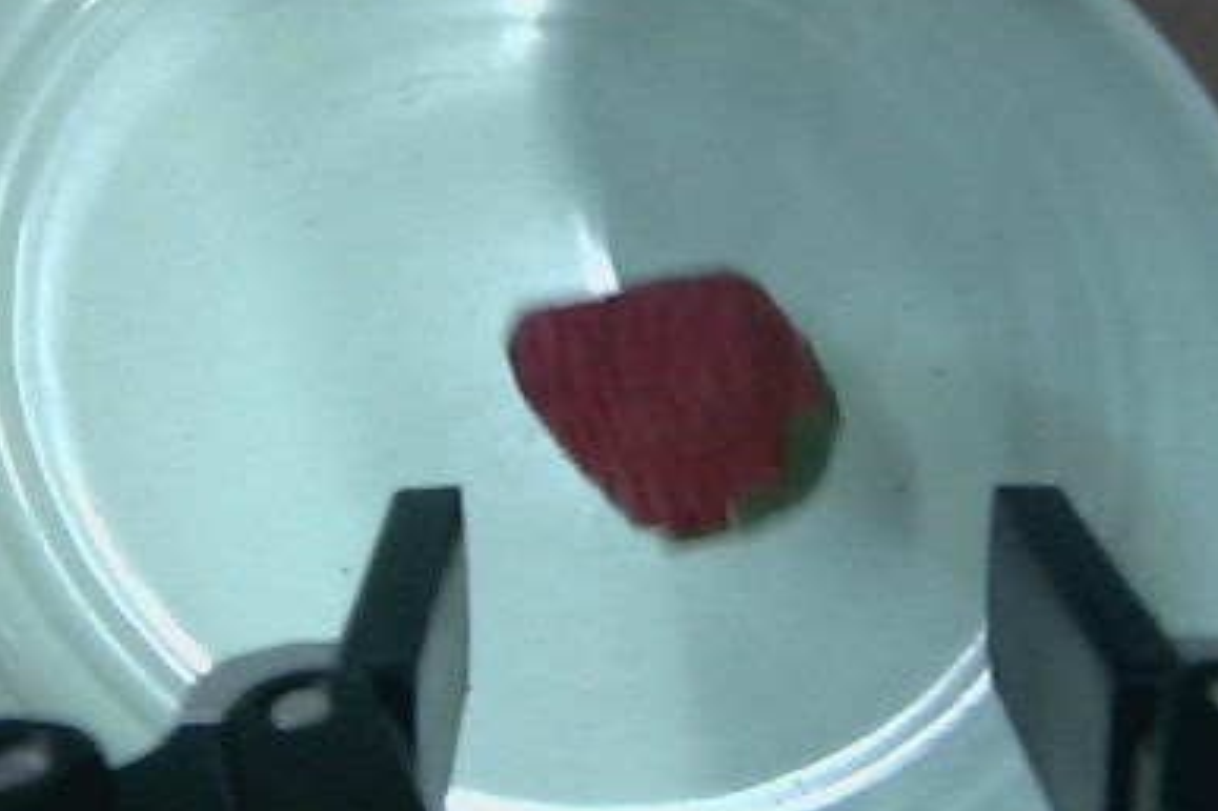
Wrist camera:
[request] please estimate depth for the red strawberry located at (679, 389)
[reply] 18.3 centimetres
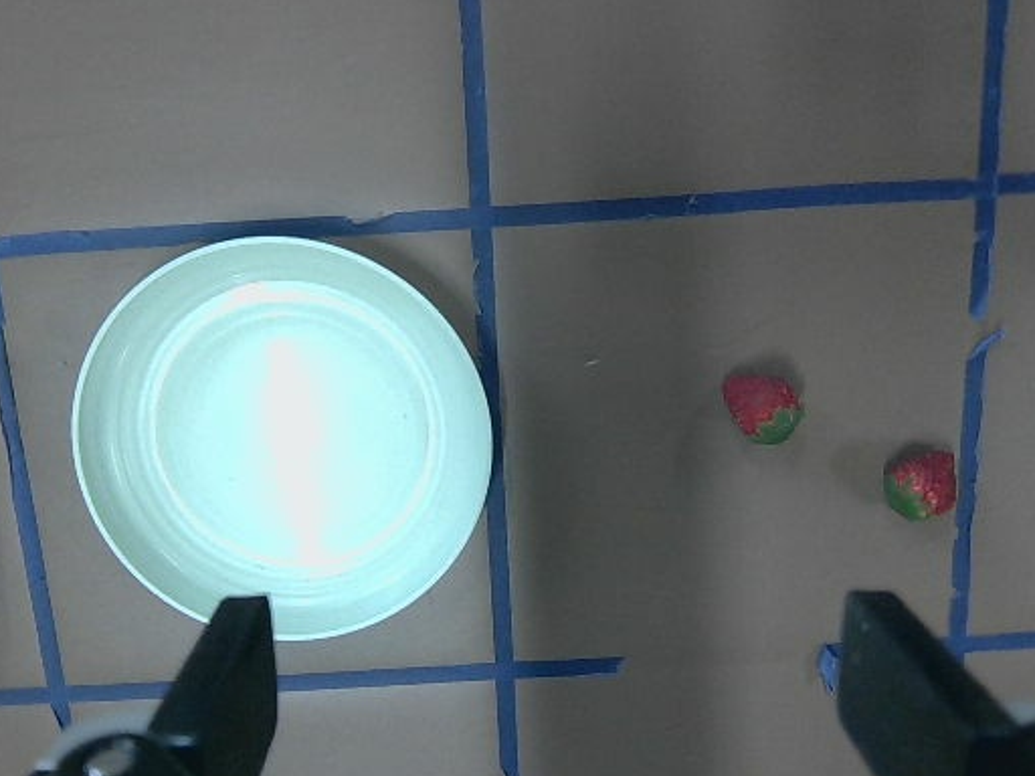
[request] please estimate depth for the plate located at (284, 439)
[reply] 46.5 centimetres
